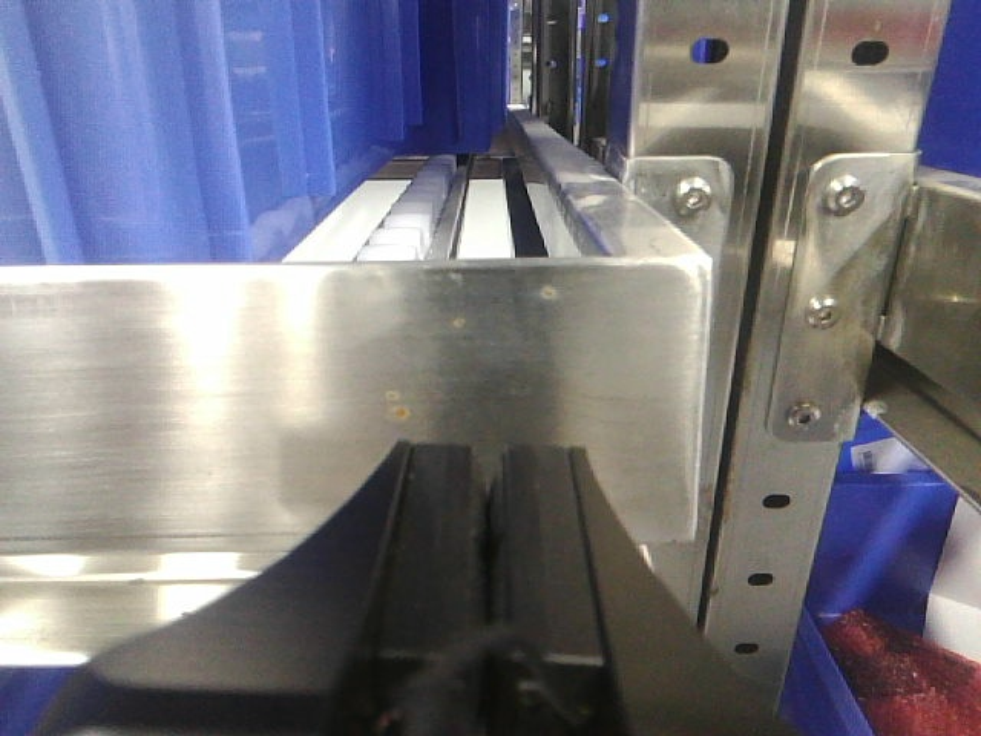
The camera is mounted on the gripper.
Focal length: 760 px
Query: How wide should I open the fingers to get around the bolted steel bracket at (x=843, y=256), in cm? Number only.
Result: 3.7
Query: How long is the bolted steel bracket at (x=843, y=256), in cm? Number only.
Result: 12.2
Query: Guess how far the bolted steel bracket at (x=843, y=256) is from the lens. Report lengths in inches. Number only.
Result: 11.4
